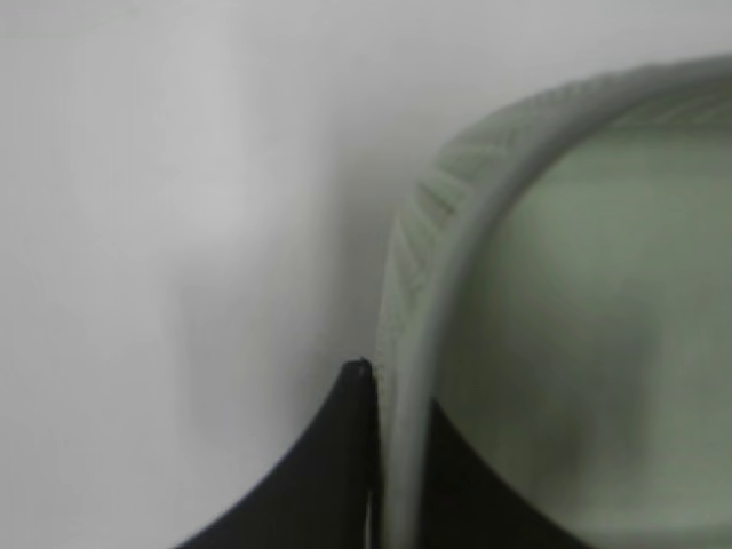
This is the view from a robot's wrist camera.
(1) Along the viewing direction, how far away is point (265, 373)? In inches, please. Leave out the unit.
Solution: 8.0
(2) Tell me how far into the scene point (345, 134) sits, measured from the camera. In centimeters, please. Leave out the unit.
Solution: 18.7
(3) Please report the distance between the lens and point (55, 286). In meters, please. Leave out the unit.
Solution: 0.191
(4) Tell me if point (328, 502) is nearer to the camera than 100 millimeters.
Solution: yes
